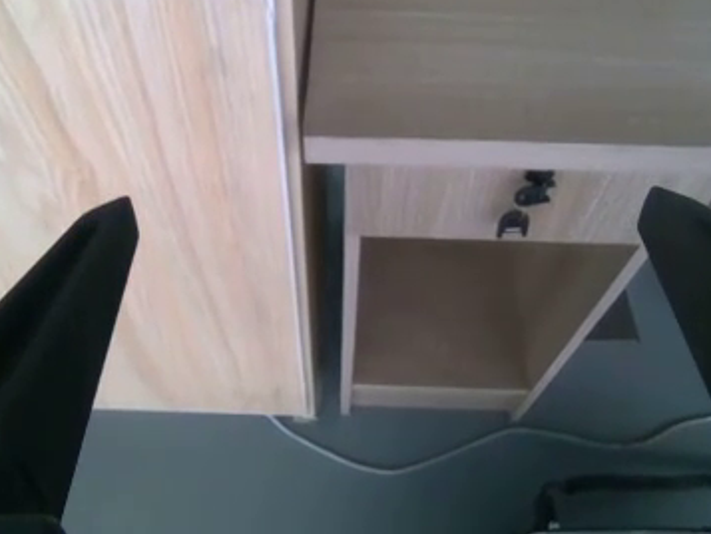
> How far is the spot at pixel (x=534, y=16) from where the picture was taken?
50.9 centimeters.
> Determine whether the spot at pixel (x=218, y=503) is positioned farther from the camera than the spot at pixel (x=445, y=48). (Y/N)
Y.
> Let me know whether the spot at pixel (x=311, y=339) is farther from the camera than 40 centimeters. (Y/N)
Y.
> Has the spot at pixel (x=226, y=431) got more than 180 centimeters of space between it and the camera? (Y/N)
N.
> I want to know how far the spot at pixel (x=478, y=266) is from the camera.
106.7 centimeters.
